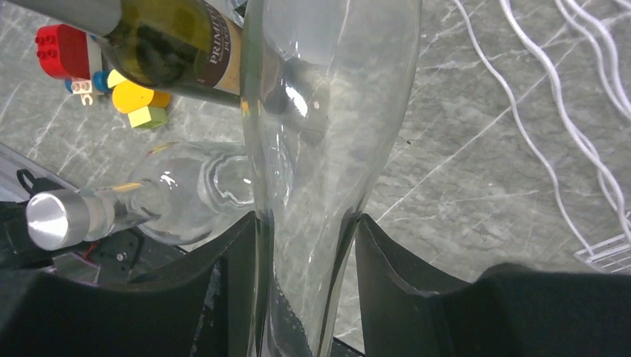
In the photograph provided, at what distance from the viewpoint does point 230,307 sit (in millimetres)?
92

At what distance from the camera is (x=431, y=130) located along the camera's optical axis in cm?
35.4

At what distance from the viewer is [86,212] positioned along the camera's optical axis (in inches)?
7.30

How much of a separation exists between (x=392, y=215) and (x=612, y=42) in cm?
27.0

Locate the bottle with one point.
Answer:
(327, 134)

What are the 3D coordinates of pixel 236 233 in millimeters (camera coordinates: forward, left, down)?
(109, 29, 19)

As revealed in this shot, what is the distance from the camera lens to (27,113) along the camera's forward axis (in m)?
0.48

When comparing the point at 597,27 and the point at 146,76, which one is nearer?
the point at 146,76

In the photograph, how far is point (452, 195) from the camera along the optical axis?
35.6cm

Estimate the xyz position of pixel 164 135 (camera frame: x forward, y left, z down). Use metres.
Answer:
(0.433, 0.211, -0.056)

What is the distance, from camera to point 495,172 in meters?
0.34

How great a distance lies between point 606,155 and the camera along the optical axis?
31.7 centimetres

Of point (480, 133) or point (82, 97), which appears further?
point (82, 97)

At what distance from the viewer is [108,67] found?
440mm

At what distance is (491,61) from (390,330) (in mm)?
346

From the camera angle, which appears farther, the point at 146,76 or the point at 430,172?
the point at 430,172

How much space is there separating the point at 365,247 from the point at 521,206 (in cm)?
30.9

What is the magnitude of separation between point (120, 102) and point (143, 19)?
0.869 feet
